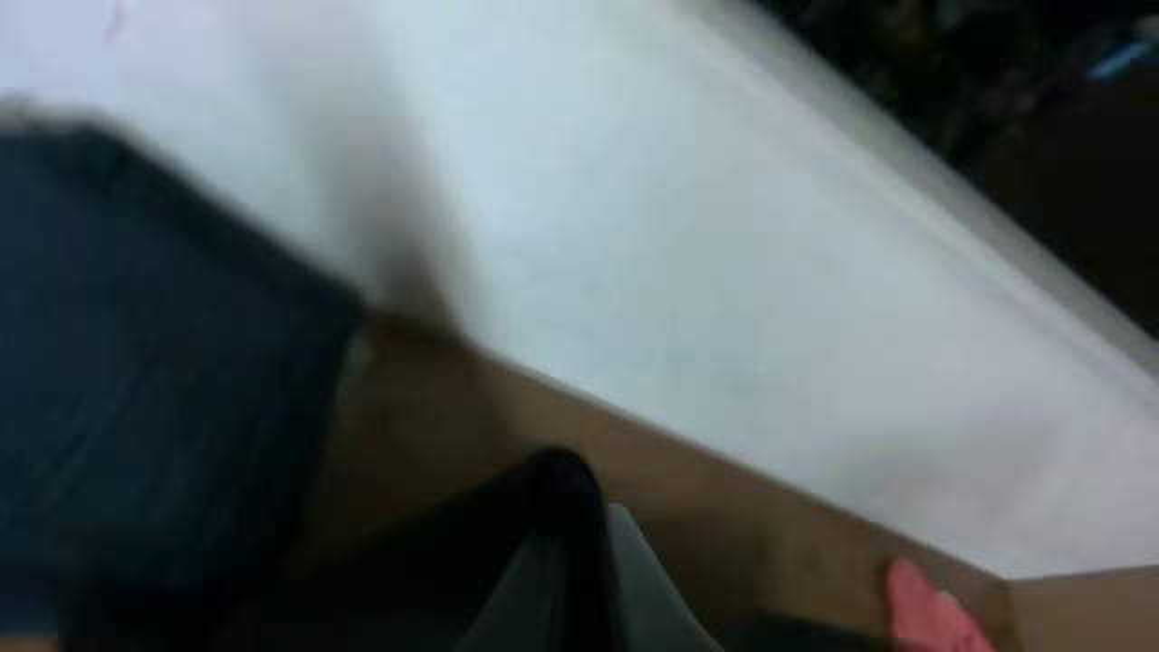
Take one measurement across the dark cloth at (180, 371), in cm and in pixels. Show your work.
Actual size ≈ 28.5 cm
Edges: (180, 182), (180, 609)
Size in pixels = 609 − 182 = 427 px
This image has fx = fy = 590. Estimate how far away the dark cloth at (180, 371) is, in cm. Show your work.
Distance from the camera = focal length × actual size / size in pixels = 590 × 28.5 / 427 = 39.4 cm
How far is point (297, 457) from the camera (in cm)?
40.3
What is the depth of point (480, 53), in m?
0.35
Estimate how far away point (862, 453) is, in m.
0.67
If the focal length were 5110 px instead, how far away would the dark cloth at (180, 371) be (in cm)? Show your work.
Distance from the camera = focal length × actual size / size in pixels = 5110 × 28.5 / 427 = 341.1 cm
